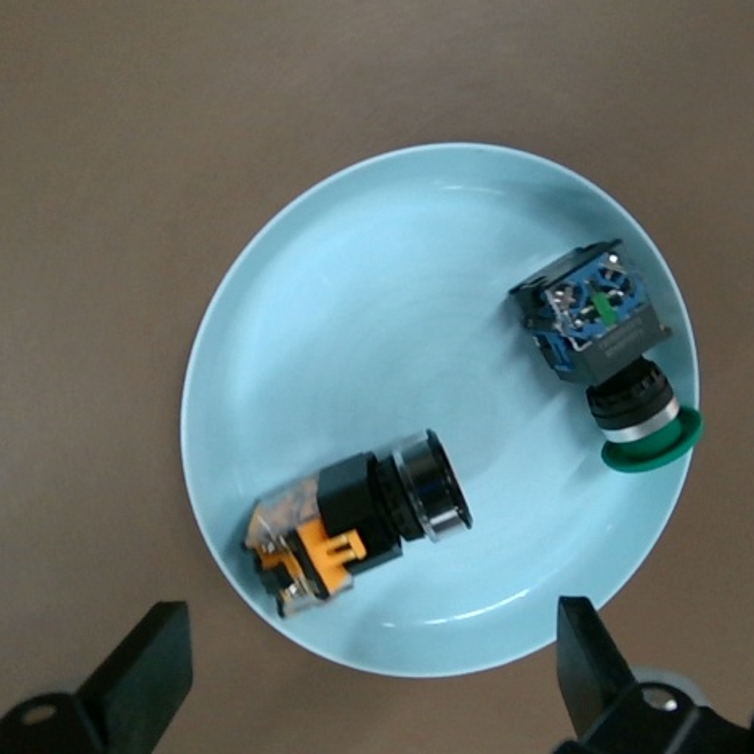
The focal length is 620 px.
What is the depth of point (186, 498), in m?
0.209
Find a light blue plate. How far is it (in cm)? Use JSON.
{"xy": [358, 329], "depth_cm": 21.5}
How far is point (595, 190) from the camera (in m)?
0.210
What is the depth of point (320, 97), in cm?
20.1
